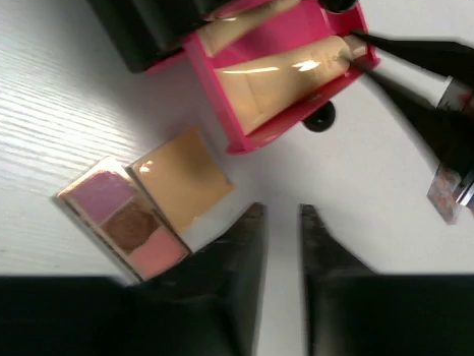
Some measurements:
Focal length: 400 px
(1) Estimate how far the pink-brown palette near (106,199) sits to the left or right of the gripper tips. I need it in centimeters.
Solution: Left 13.6 cm.
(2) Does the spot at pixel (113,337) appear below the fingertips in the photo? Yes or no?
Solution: Yes.
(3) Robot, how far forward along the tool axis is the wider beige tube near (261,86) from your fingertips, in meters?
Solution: 0.150 m.
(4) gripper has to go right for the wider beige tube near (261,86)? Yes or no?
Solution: No.
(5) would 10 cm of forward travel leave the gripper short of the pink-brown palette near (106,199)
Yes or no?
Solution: No.
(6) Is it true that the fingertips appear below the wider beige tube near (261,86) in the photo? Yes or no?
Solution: Yes.
